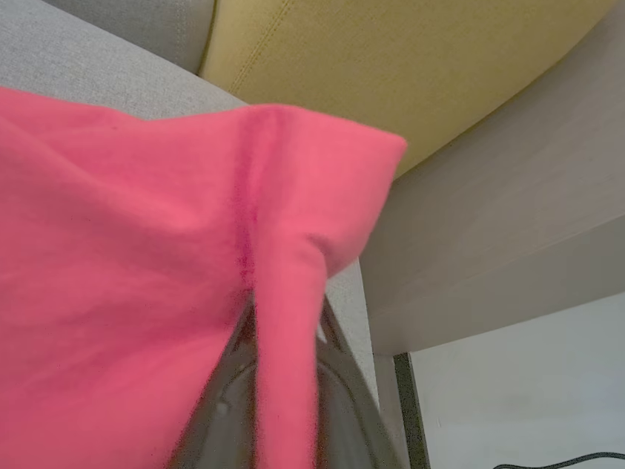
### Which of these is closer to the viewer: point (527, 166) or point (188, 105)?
point (188, 105)

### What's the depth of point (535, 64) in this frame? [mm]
approximately 407mm

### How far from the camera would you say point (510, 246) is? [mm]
approximately 423mm

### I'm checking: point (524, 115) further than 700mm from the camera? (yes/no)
no

